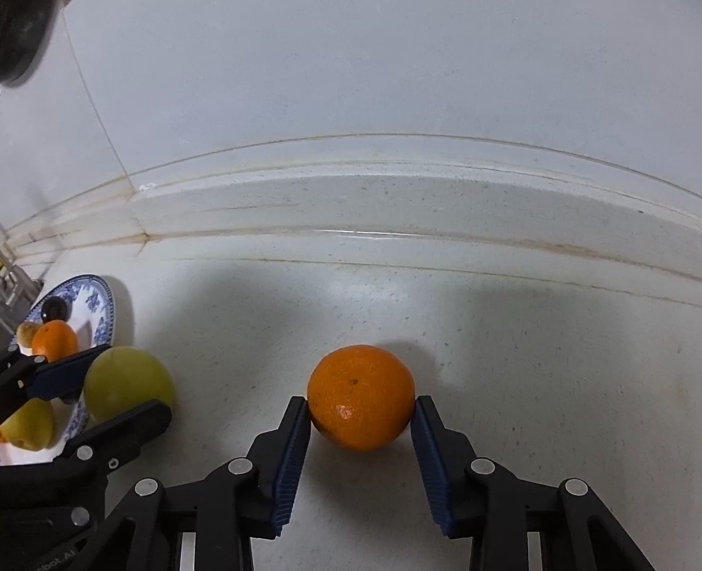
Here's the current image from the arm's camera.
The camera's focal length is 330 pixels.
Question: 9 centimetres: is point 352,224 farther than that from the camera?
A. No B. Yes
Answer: B

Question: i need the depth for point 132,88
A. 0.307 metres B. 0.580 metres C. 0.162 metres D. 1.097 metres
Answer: C

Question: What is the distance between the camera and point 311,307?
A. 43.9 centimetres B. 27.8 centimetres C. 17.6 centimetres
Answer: C

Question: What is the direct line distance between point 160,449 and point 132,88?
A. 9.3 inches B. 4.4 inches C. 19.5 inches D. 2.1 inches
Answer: A

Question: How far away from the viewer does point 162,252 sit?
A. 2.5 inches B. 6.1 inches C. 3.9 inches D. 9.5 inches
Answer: D

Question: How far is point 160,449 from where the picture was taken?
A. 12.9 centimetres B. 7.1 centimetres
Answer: A

